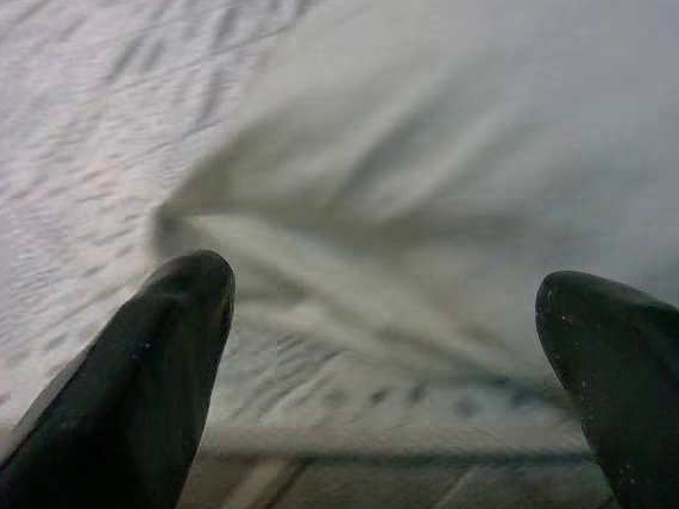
- How much distance separates the camera from the spot at pixel column 265, row 321? [centimeters] Just the number.
= 22.0
- How much distance separates the camera from the spot at pixel column 641, row 379? [centimeters] Just the number.
= 6.9
- How much distance separates the camera from the spot at pixel column 570, row 4? [centimeters] Just the number.
= 14.6
- How much distance separates the camera from the spot at pixel column 238, row 80? [centimeters] Just the number.
= 40.5
- How much distance separates the camera from the spot at pixel column 195, row 261? [centimeters] Just the number.
= 9.8
